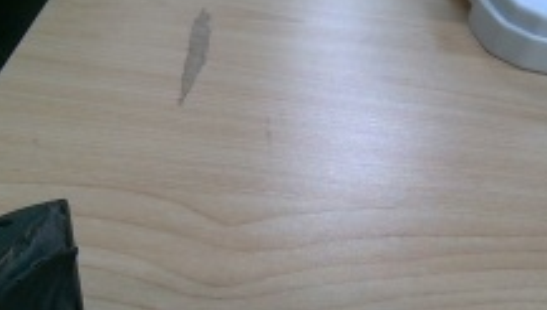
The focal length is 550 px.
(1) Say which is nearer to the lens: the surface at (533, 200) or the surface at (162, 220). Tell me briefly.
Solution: The surface at (162, 220) is in front.
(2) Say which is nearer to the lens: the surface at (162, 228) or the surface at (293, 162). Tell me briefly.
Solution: The surface at (162, 228) is in front.
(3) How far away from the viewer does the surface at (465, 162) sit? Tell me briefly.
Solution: Close to 265 mm.
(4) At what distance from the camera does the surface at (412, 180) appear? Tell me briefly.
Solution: Somewhere near 247 mm.
